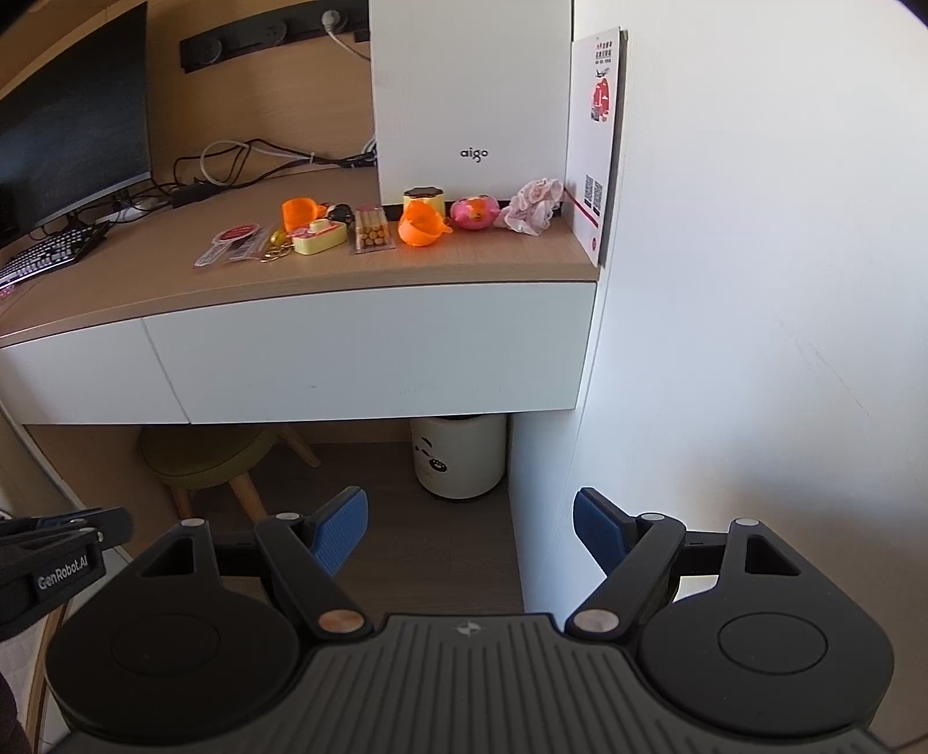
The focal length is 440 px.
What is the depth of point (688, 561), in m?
0.084
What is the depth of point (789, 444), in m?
0.145
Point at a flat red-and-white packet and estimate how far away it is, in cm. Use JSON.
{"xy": [232, 244], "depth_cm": 43.5}
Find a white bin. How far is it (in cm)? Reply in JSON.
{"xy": [459, 456], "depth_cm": 100.2}
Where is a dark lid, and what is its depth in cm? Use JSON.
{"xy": [423, 191], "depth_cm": 41.7}
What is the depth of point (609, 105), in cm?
27.1
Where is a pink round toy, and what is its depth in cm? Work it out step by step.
Position in the image: (476, 213)
Endpoints: (449, 213), (499, 213)
Size in the image = 499 - 449 = 50 px
Actual size ≈ 4.9 cm
Distance = focal length × actual size / size in the image = 440 × 4.9 / 50 = 43.1 cm
